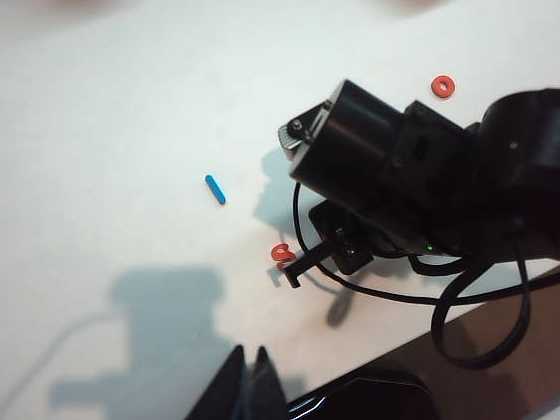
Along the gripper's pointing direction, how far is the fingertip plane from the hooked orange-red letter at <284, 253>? 0.274 metres
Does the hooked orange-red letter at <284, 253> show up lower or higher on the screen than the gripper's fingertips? higher
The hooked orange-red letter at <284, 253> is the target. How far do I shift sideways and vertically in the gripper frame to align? left by 0.002 metres and down by 0.186 metres
